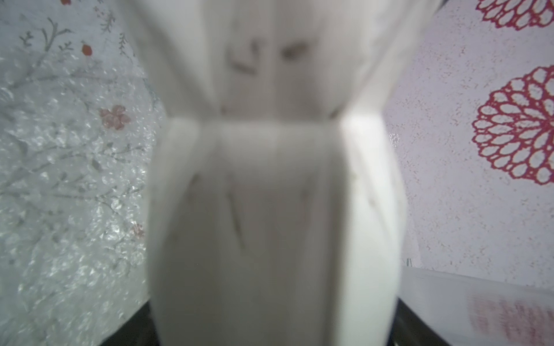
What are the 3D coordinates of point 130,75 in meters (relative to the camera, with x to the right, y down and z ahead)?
(-0.122, -0.074, 0.163)

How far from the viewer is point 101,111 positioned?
0.145 metres

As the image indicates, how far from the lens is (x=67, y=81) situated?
0.136 meters

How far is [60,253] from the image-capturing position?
117mm

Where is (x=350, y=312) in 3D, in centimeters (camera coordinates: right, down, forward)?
(2.6, 4.6, 6.6)

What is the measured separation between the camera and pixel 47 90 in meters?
0.129

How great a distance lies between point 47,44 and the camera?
5.27 inches

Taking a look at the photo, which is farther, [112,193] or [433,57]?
[433,57]

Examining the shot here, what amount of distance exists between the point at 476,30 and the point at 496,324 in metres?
0.542

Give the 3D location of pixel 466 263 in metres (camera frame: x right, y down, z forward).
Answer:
(0.422, 0.194, 0.426)

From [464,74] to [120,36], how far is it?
63.7 cm

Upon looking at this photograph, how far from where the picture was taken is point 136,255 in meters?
0.139

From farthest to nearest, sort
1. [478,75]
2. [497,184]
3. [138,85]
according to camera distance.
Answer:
[478,75]
[497,184]
[138,85]

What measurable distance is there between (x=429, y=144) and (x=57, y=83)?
64.1 cm

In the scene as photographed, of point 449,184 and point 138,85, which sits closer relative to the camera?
point 138,85

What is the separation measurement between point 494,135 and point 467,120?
0.055 meters

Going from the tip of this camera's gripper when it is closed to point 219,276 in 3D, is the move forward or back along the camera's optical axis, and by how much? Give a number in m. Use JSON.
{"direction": "back", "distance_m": 0.048}

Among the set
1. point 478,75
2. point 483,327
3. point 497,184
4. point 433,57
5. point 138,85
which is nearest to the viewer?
point 138,85

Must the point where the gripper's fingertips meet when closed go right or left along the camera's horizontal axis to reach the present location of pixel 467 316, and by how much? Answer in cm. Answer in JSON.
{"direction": "right", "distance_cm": 22.0}

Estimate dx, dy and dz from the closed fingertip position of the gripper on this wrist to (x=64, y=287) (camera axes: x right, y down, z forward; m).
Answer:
(-0.125, 0.014, 0.019)

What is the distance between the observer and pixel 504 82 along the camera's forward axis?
39.5cm

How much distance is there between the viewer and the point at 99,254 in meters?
0.127

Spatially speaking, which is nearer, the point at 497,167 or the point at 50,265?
the point at 50,265

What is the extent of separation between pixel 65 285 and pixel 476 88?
68.8 cm

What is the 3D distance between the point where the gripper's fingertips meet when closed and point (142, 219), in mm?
114

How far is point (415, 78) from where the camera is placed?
51.5cm

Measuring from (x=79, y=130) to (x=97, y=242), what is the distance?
0.241 feet
